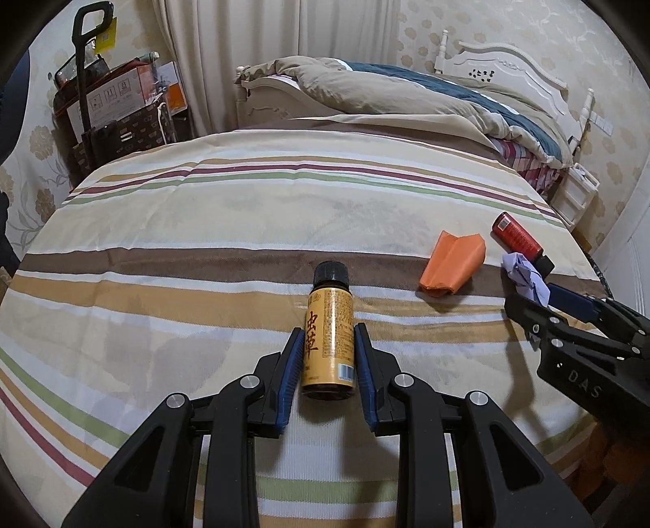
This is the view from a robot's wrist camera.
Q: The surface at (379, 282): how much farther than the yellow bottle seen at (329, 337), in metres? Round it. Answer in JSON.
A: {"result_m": 0.05}
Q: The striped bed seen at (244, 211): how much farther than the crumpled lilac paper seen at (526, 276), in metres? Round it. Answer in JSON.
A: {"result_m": 0.06}
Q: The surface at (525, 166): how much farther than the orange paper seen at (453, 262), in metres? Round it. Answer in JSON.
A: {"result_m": 0.52}
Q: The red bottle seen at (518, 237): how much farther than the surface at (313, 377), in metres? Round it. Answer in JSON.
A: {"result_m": 0.07}
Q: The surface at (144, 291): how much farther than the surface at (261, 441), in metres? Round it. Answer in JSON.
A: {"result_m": 0.04}
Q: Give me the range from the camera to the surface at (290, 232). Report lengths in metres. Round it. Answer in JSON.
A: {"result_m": 0.18}
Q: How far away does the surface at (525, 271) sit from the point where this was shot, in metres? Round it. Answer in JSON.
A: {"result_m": 0.14}
